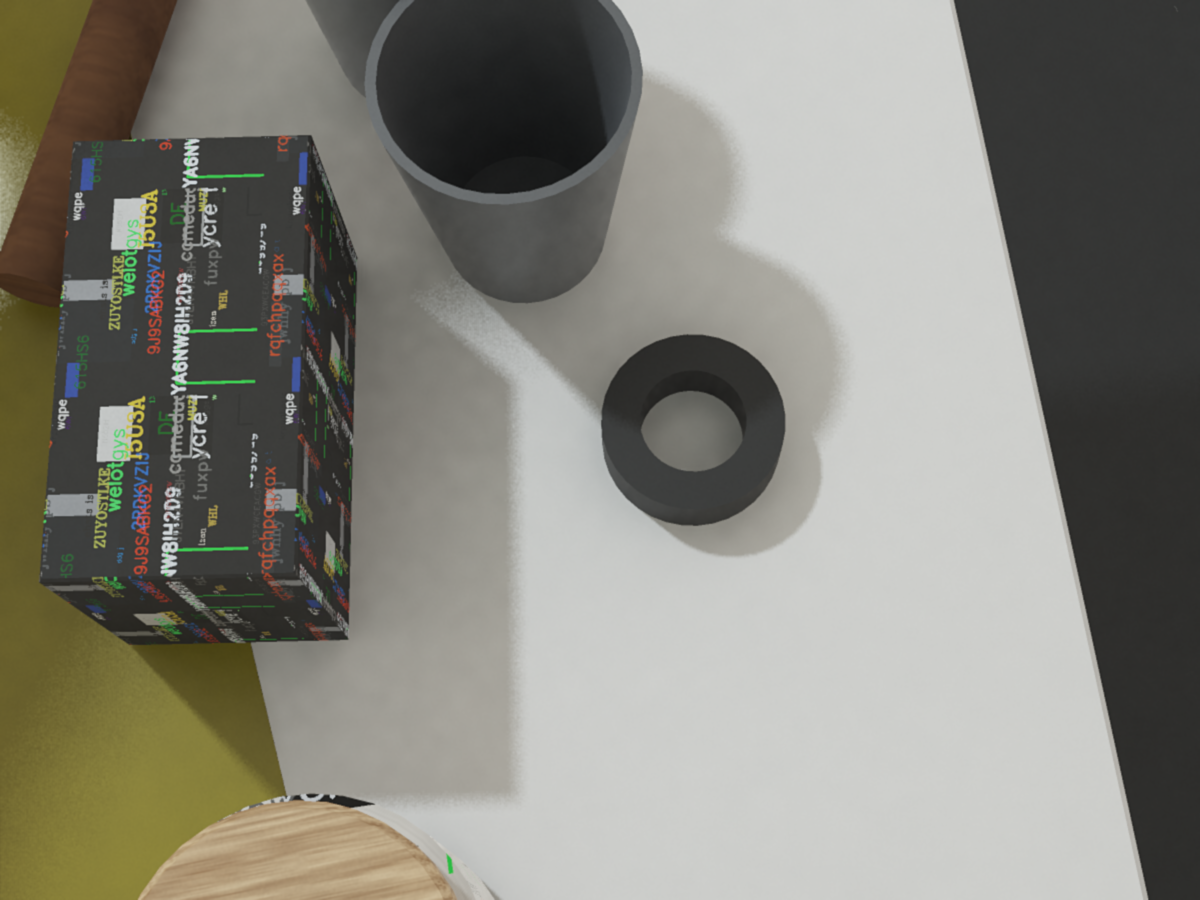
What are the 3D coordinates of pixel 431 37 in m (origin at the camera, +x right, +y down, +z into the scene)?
(-0.048, -0.118, 0.499)

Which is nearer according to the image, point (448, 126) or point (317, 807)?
point (317, 807)

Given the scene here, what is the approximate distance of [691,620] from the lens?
0.526 m

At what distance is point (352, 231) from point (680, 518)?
0.144m

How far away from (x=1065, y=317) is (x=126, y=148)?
962mm

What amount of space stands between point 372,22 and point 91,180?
0.096m

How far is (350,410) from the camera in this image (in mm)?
540

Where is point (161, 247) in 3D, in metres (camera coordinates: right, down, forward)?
(-0.119, -0.055, 0.472)

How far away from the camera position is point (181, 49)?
1.928ft

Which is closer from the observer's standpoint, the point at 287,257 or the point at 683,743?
the point at 287,257

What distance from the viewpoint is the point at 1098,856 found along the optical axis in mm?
504

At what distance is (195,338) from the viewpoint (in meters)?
0.464

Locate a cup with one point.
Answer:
(509, 131)

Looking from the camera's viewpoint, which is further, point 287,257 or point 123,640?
point 123,640

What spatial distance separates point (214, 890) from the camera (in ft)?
1.294

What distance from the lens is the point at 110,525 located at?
1.474ft

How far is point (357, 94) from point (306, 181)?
114 mm

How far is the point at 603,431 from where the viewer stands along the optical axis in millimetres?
525
